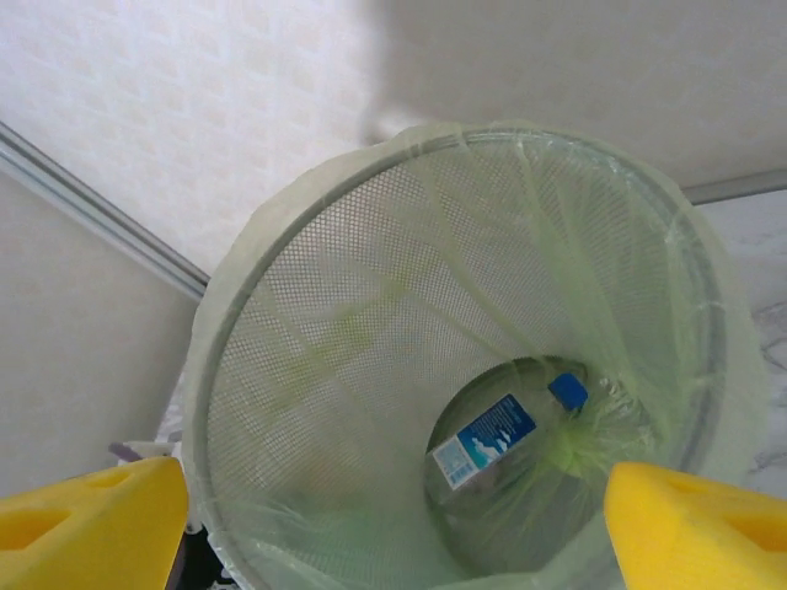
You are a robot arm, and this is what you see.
[request] Looking at the image, is the bin seen at (284,370) situated on the gripper's left or right?
[reply] left
[request] Determine the axial distance between the fingertips and the bin seen at (284,370). I need it in inches. A rough figure will do. Say it as you would aloud.
[reply] eight inches
